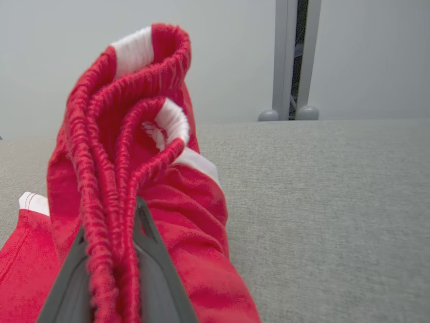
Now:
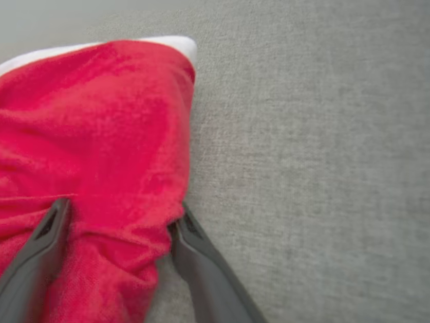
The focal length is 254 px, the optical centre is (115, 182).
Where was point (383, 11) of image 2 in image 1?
[280, 188]
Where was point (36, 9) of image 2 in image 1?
[62, 105]
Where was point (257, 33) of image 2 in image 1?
hidden
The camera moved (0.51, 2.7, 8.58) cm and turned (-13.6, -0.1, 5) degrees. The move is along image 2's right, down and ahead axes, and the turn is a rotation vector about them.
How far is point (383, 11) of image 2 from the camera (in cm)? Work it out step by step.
Match in image 1: (280, 188)
Lens distortion: too large to triangulate
Depth by eye ≈ 11.2 cm
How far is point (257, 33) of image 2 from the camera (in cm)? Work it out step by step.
Match in image 1: hidden, so can't triangulate
Depth by eye ≈ 13.5 cm
